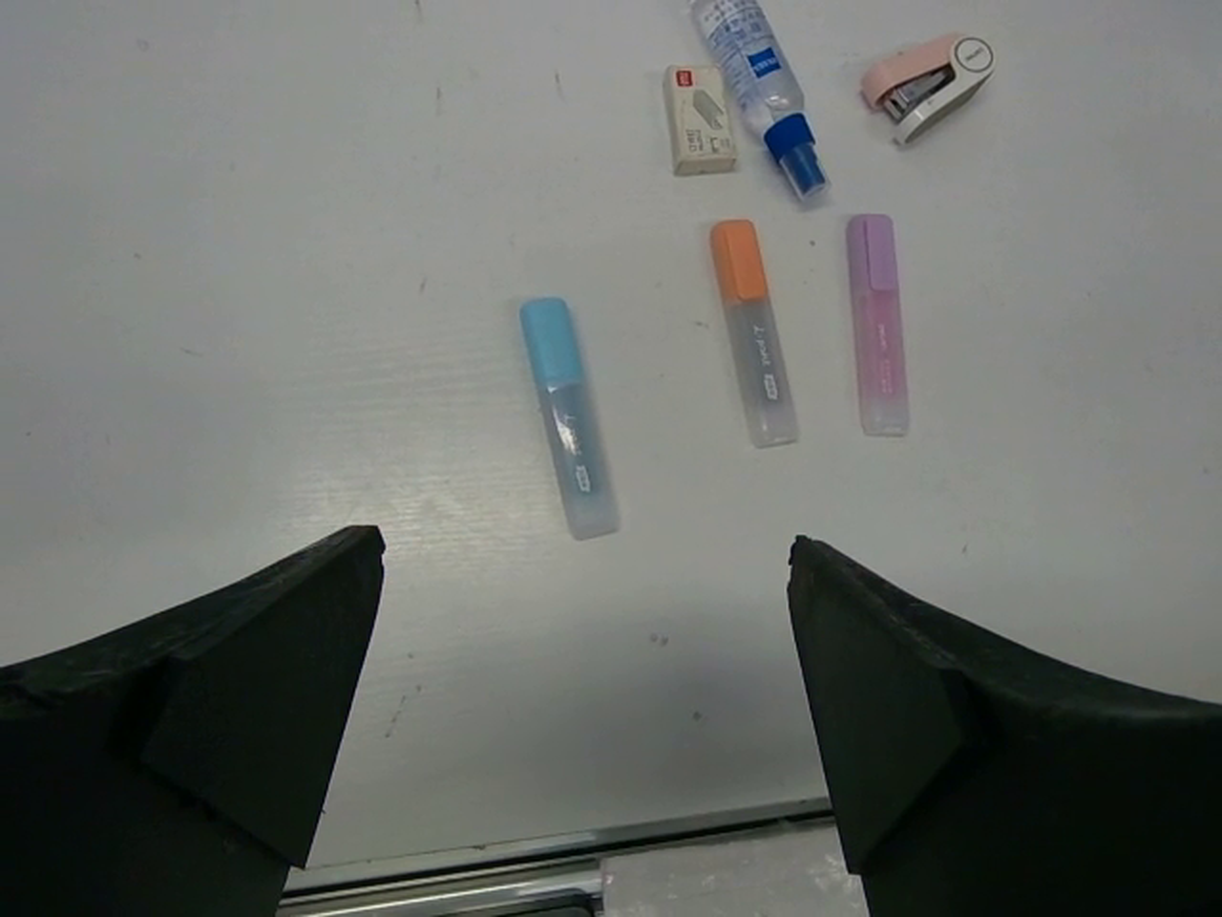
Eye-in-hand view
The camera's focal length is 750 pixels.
The blue marker near column 554, row 348 is roughly 0.024 m across.
A ruler laid along the pink stapler would read about 0.059 m.
In reality, the small white staple box is 0.033 m wide.
The width of the pink stapler is 0.039 m.
